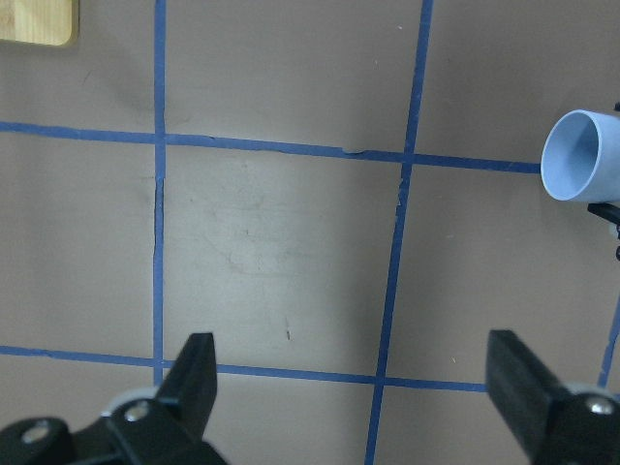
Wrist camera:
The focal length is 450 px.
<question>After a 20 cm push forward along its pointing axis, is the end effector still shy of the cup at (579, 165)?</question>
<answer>Yes.</answer>
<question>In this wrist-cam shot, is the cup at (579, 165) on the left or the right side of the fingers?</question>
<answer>Right.</answer>
